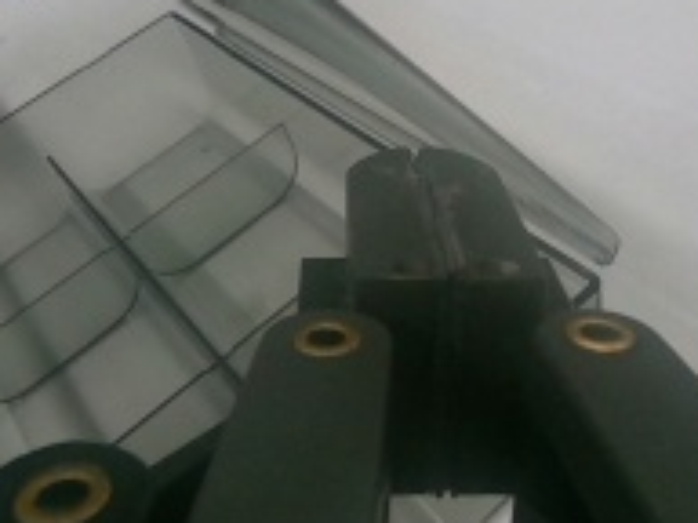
Q: Is the distance from the camera to the spot at column 478, row 110 greater than the distance to the spot at column 423, row 332? (yes/no)
A: yes
Q: How far does the camera sit from the spot at column 52, row 328? Round it. Write numbers in words.
A: twenty-four centimetres
Q: Estimate depth: the spot at column 594, row 121. Round it. Write numbers in words.
A: twenty-three centimetres
Q: depth of the spot at column 52, row 394
Round it. Write numbers in words.
A: twenty-two centimetres
Q: Is the spot at column 278, row 176 less than 20 centimetres out from the lens? (yes/no)
A: no
Q: If you stretched a string from the spot at column 423, row 332 straight to the spot at column 478, row 110, how long would it be? Round it. Write numbers in words.
A: eighteen centimetres
Q: how far apart the spot at column 594, row 5 and the spot at column 52, row 394
Round it. Write numbers in words.
A: twenty-two centimetres
Q: Find the depth of the spot at column 594, row 5. Round it. Write numbers in words.
A: twenty-seven centimetres
